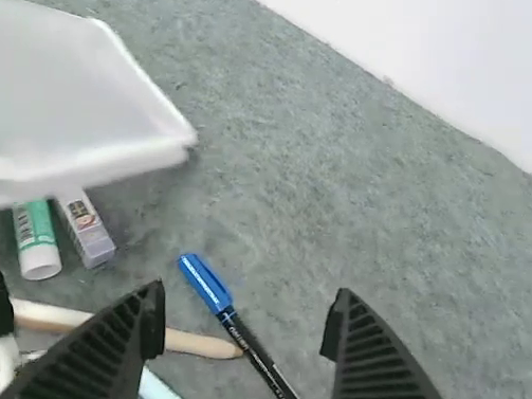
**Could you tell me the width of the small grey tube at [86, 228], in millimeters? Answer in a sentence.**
The real-world width of the small grey tube at [86, 228] is close to 19 mm.

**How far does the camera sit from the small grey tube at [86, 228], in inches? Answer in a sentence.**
Measured from the camera, the small grey tube at [86, 228] is 10.7 in away.

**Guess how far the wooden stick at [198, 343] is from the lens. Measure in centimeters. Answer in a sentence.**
The wooden stick at [198, 343] is at a depth of 26.1 cm.

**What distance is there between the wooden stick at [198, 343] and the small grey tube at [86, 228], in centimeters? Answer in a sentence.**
The actual distance between the wooden stick at [198, 343] and the small grey tube at [86, 228] is close to 9.0 cm.

